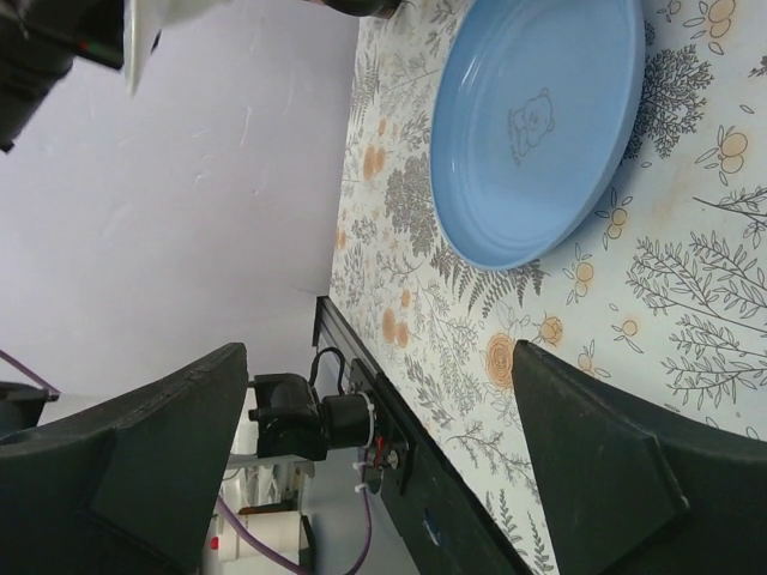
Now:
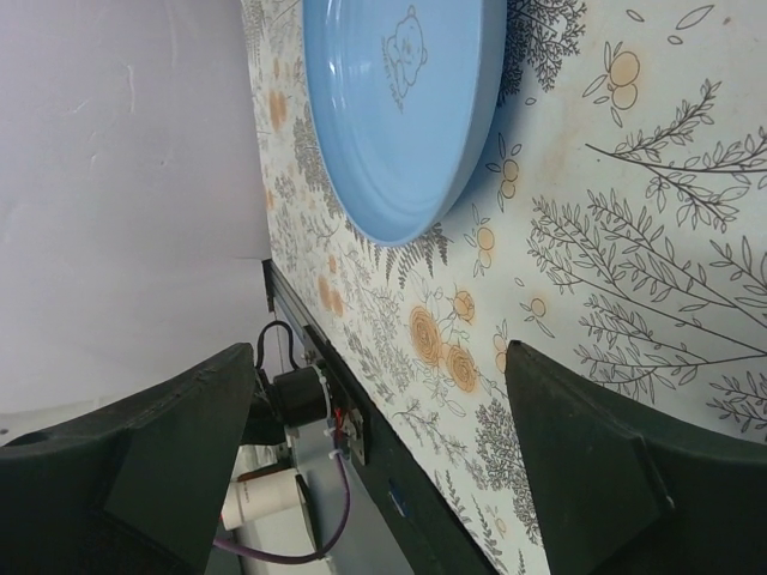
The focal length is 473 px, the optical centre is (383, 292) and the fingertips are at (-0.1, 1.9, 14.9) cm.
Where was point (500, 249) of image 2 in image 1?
[598, 280]
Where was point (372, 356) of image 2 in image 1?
[434, 383]
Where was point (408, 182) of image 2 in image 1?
[516, 223]
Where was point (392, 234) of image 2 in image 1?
[496, 262]
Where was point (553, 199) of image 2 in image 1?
[657, 239]
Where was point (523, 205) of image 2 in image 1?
[627, 244]
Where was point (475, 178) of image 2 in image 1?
[585, 221]
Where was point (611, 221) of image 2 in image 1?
[710, 255]
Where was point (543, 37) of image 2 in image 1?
[665, 119]
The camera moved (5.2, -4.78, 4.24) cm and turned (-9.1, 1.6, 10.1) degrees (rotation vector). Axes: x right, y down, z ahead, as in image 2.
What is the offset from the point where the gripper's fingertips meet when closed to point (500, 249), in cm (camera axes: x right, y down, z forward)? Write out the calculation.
In image 1: (598, 280)
Lens distortion: small
Corrected for the turn = (598, 280) rotated by (9.1, -1.6, -10.1) degrees = (575, 168)
Shift in y = 168 − 249 = -81 px
Pixels from centre = 168 − 292 = -124 px
Depth = (focal length × move down − pixels from centre × move ahead) / shift = (473 × (-4.78) − (-124) × 4.24) / (-81) = (-2260.94 − (-525.76)) / (-81) = -1735.18 / (-81) = 21.4 cm
Right of the camera = (x − centre x) × depth / focal length = (500 − 383) × 21.4 / 473 = 5.3 cm
Down from the camera = (y − centre y) × depth / focal length = (249 − 292) × 21.4 / 473 = -1.9 cm
Offset = (right, down, depth) − fingertips = (5.3, -1.9, 21.4) − (-0.1, 1.9, 14.9) = (5.4, -3.8, 6.5) cm
Between the fingers? no
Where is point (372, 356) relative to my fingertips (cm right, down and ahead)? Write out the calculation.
In image 1: (434, 383)
Lens distortion: small
Corrected for the turn = (434, 383) rotated by (9.1, -1.6, -10.1) degrees = (428, 298)
Shift in y = 298 − 356 = -58 px
Pixels from centre = 298 − 292 = 6 px
Depth = (focal length × move down − pixels from centre × move ahead) / shift = (473 × (-4.78) − 6 × 4.24) / (-58) = (-2260.94 − 25.44) / (-58) = -2286.38 / (-58) = 39.4 cm
Right of the camera = (x − centre x) × depth / focal length = (372 − 383) × 39.4 / 473 = -0.9 cm
Down from the camera = (y − centre y) × depth / focal length = (356 − 292) × 39.4 / 473 = 5.3 cm
Offset = (right, down, depth) − fingertips = (-0.9, 5.3, 39.4) − (-0.1, 1.9, 14.9) = (-0.8, 3.4, 24.5) cm
Between the fingers? no
